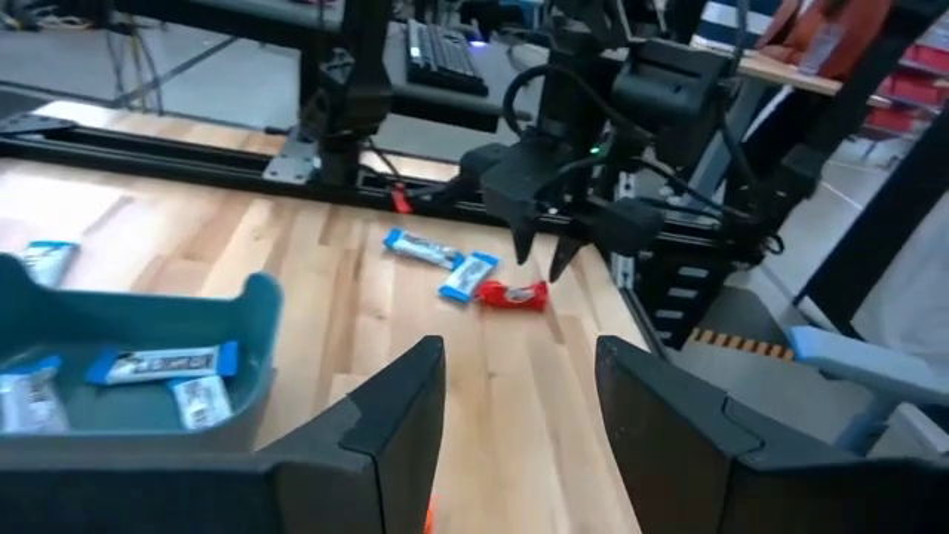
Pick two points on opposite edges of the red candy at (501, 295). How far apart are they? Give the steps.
Real size ≈ 7.9 cm
Opposite edges: (476, 295), (547, 295)
Size in the image = 547 − 476 = 71 px
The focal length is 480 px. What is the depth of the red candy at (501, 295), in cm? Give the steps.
Distance = focal length × real size ÷ size in the image = 480 × 7.9 ÷ 71 = 53.4 cm
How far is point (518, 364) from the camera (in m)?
0.451
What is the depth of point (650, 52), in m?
0.325
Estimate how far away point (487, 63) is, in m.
1.102
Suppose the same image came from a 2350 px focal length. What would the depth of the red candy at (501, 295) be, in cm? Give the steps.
Distance = focal length × real size ÷ size in the image = 2350 × 7.9 ÷ 71 = 261.5 cm
